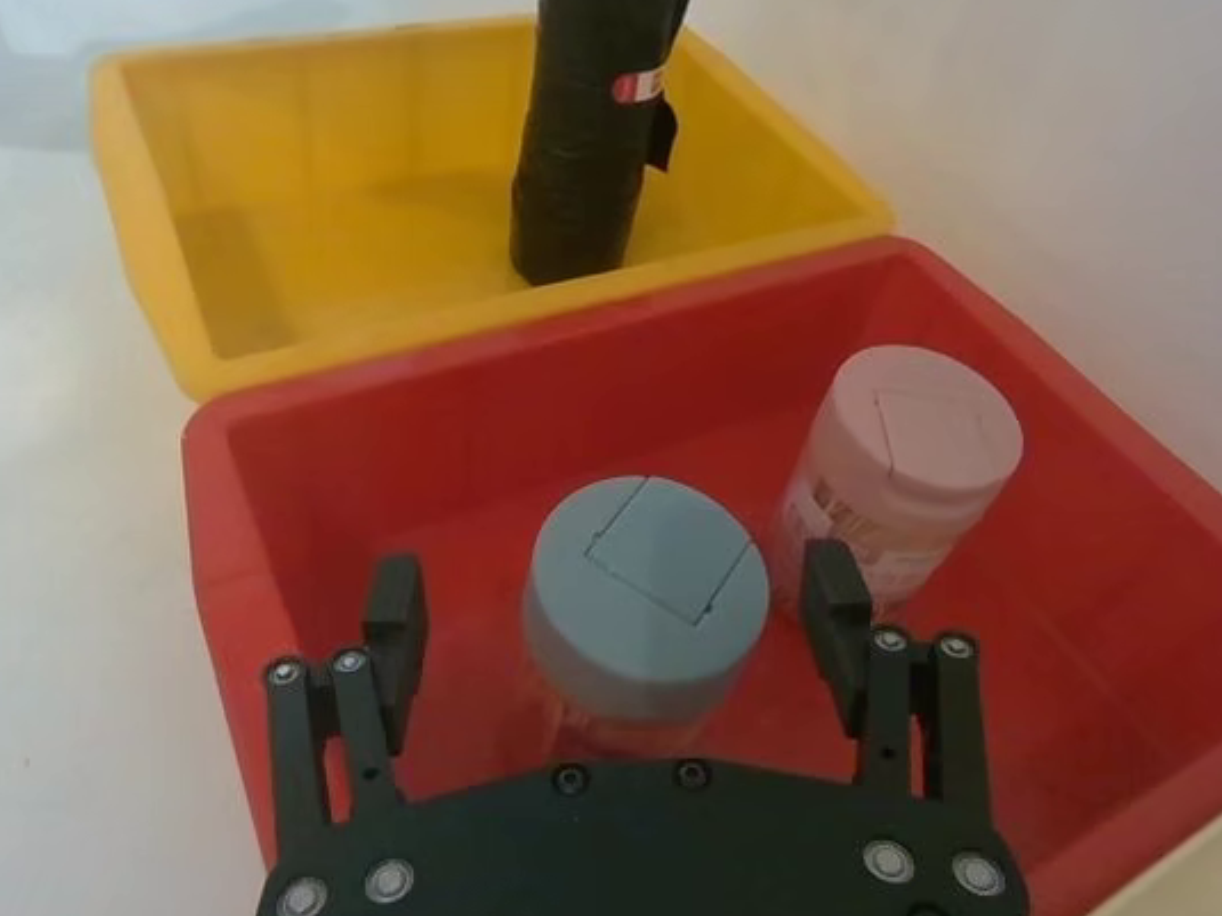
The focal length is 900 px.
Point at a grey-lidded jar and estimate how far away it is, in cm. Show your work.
Position in the image: (649, 590)
Edges: (523, 620), (765, 611)
Size in pixels = √((765 − 523)² + (620 − 611)²) = 242 px
Physical size ≈ 4.9 cm
Depth = focal length × physical size / size in pixels = 900 × 4.9 / 242 = 18.2 cm
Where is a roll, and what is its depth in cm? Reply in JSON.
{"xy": [601, 53], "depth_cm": 29.5}
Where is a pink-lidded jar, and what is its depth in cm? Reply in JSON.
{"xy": [901, 464], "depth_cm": 21.4}
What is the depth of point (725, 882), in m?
0.10
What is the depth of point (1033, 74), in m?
0.33
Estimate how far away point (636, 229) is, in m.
0.40
